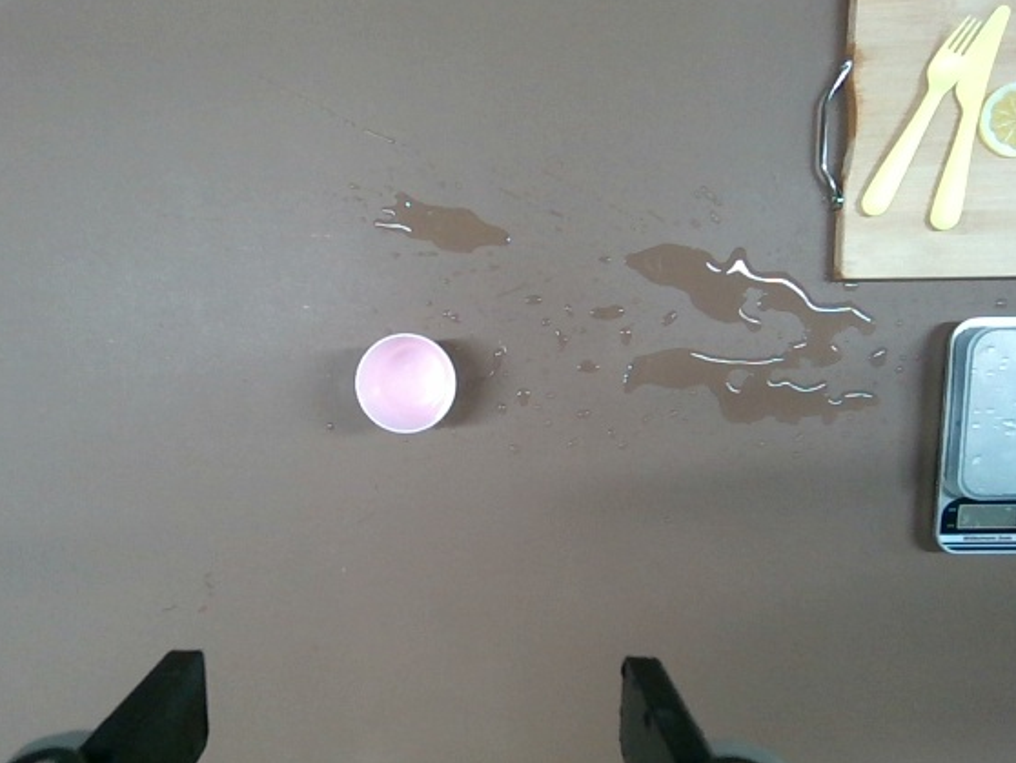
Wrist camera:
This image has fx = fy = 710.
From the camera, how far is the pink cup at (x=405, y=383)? approx. 58.3 cm
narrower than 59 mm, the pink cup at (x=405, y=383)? no
